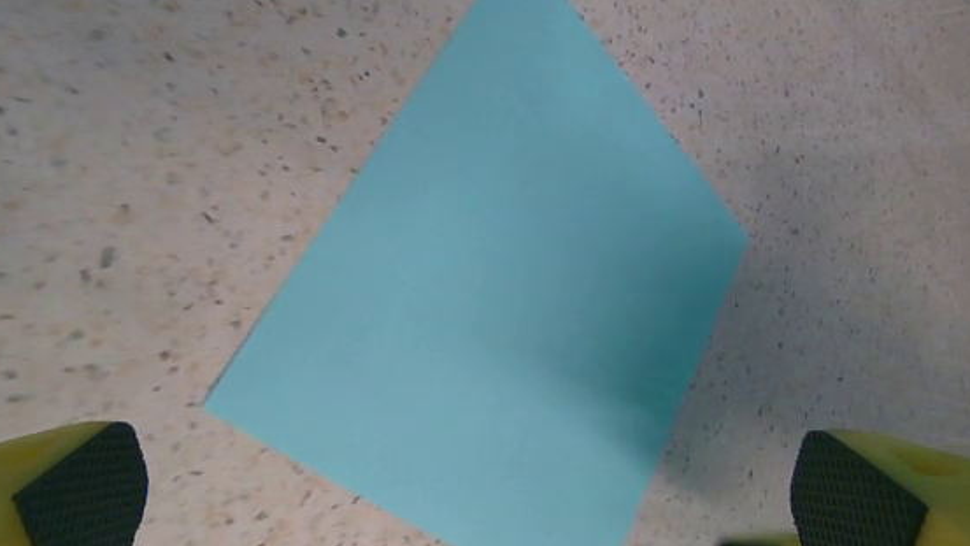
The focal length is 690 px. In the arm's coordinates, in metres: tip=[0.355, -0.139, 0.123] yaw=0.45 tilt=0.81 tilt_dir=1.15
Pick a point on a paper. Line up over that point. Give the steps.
Paper: at (476, 353)
Where the gripper would land: (203, 339)
Gap right in the picture ≈ 0.093 m
Gap up in the picture ≈ -0.015 m
Picture right, in the arm's axes = (cos(yaw), sin(yaw)) = (cos(0.45), sin(0.45)) = (0.900, 0.435)
Picture up, in the arm's axes = (-sin(yaw), cos(yaw)) = (-0.435, 0.900)
Move = gap right × picture right + gap up × picture up = 0.093 × (0.900, 0.435) + (-0.015) × (-0.435, 0.900) = (0.090, 0.027) m
New position = tip + move = (0.355, -0.139) + (0.090, 0.027) = (0.445, -0.112) m
Length of the move = √(0.090² + 0.027²) = 0.094 m
Lined up already (within 0.02 m)? 0.094 ≥ 0.02, so no
